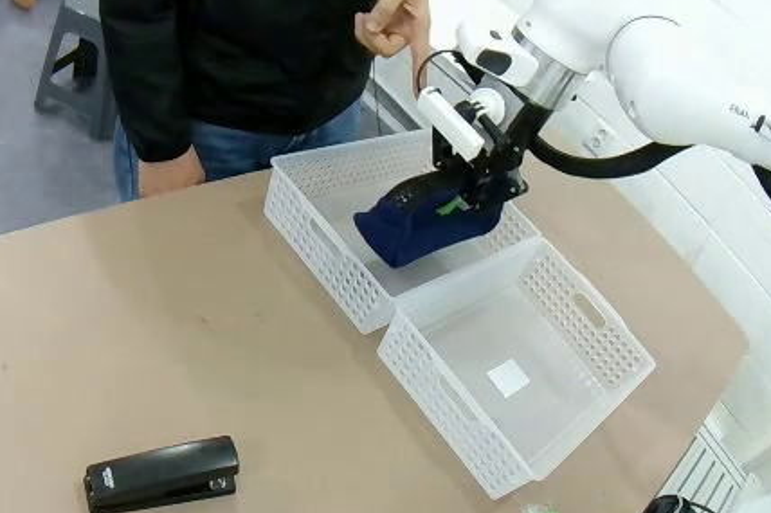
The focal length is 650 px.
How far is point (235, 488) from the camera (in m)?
0.513
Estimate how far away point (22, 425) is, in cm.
48.7
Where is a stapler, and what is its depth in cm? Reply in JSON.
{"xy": [161, 472], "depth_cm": 46.5}
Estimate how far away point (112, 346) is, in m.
0.559
